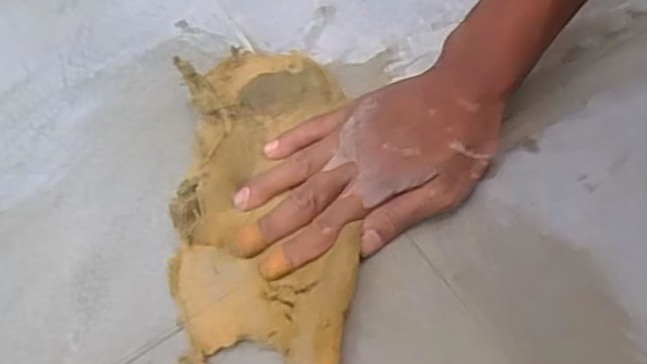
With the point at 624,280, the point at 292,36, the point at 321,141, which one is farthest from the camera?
the point at 292,36

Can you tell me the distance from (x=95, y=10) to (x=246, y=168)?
0.208 m

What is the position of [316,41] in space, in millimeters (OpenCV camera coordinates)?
(-5, -106, 500)

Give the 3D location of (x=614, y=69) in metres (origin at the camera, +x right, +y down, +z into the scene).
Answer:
(0.208, -0.080, 0.463)

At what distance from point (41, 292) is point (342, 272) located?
191 millimetres

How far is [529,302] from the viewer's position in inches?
15.13

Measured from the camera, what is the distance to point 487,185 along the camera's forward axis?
0.423 m

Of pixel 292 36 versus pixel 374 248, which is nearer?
pixel 374 248

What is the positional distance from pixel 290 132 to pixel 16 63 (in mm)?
233

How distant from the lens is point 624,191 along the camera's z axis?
0.409 metres

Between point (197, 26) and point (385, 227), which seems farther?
point (197, 26)

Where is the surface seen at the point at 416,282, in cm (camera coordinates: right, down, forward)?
(5.6, 6.1, 39.7)

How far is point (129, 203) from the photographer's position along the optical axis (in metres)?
0.447

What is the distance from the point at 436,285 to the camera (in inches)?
15.59

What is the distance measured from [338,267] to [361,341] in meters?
0.045

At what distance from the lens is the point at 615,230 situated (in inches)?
15.62

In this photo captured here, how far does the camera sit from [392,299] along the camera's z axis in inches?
15.50

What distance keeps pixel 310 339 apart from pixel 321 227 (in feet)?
0.226

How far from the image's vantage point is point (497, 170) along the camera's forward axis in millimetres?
428

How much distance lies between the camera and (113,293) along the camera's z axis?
1.366 feet

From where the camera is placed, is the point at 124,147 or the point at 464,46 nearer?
the point at 464,46

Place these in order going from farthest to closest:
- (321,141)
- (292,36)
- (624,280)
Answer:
(292,36) → (321,141) → (624,280)

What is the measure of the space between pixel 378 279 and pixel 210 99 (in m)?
0.165
